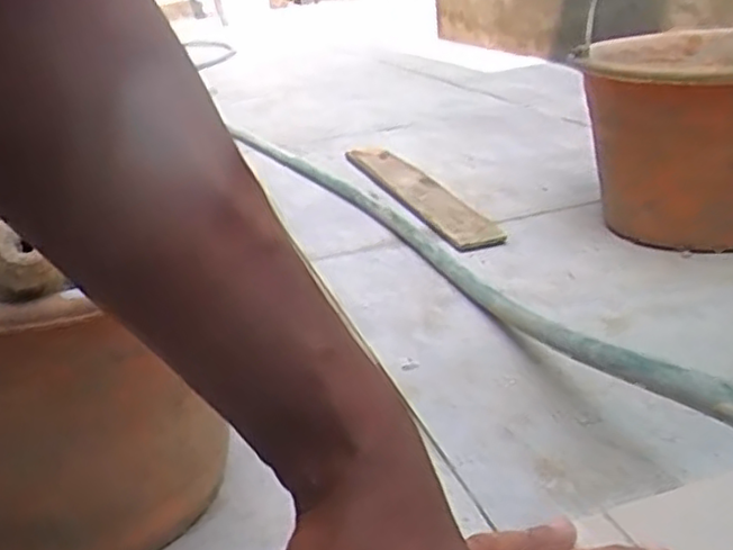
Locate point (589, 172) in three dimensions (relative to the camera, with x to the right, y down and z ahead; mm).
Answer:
(284, -130, 978)

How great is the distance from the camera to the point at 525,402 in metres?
0.570

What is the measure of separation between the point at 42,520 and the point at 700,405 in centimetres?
35.3

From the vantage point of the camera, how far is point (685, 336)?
27.48 inches

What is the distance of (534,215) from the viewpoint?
996 mm

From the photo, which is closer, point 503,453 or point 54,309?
point 54,309

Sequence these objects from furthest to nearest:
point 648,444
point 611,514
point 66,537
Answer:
point 648,444 > point 66,537 > point 611,514

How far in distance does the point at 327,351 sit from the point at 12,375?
20.6cm

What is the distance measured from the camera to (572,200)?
3.145 feet

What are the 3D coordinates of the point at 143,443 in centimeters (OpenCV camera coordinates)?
(-12.3, 9.3, 41.9)

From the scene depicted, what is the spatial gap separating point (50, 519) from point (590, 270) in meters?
0.546

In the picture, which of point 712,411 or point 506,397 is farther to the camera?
point 506,397

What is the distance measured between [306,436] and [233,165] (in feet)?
0.269

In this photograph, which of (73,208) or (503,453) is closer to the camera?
(73,208)

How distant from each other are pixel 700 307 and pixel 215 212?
1.943 feet

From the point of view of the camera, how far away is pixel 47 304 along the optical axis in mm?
334

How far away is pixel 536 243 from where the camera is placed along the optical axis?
0.910 m

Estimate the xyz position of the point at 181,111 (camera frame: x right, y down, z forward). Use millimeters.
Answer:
(-54, -48, 221)

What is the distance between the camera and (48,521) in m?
0.417

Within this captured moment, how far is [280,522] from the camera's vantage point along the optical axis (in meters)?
0.455

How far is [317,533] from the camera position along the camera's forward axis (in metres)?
0.217

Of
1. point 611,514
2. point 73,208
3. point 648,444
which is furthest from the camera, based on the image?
point 648,444
